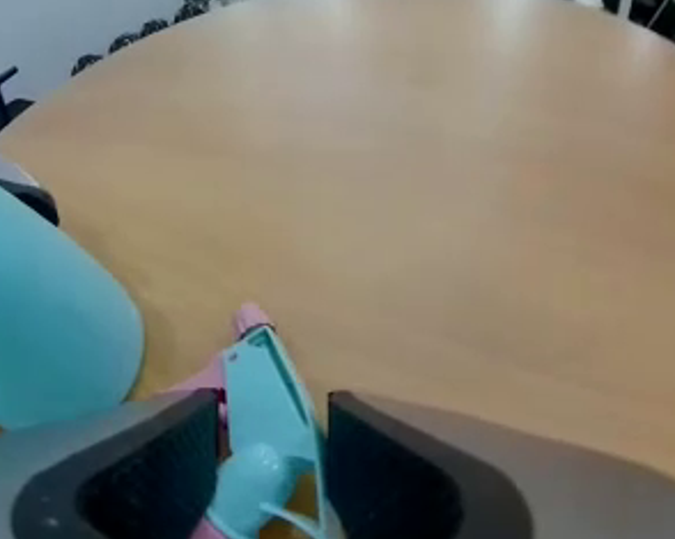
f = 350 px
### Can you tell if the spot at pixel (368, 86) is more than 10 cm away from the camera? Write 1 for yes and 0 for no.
1

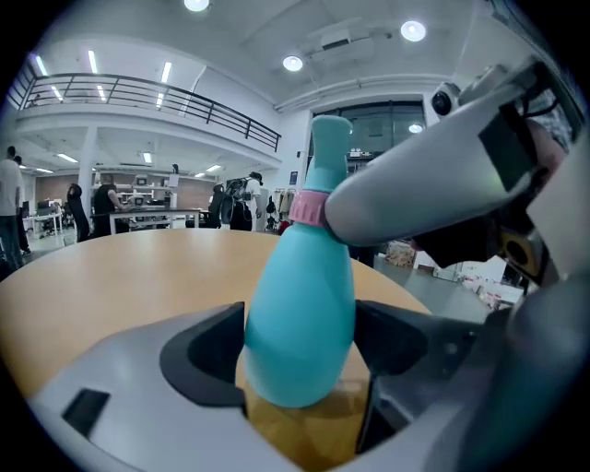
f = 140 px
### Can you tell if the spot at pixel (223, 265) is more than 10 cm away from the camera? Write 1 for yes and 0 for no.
1

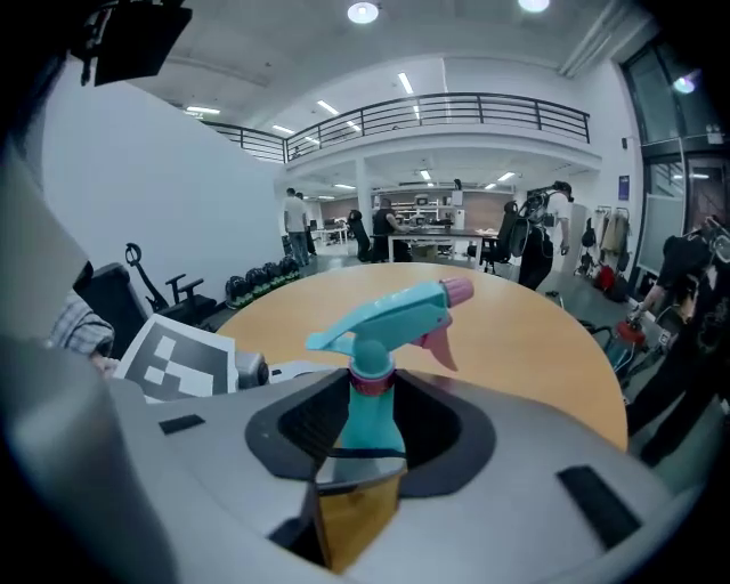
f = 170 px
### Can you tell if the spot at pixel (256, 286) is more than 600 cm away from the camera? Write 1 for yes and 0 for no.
0

